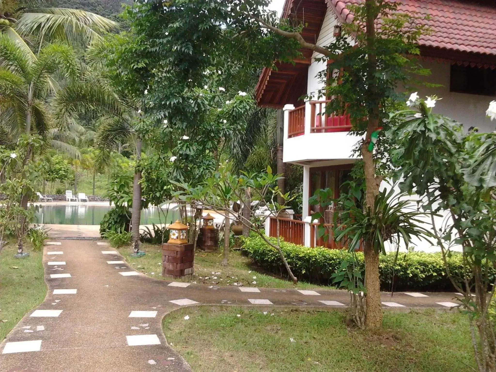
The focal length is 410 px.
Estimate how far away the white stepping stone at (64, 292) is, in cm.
622.3
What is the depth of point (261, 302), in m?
6.188
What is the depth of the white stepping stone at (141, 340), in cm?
428.5
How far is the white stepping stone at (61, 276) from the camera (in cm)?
730.1
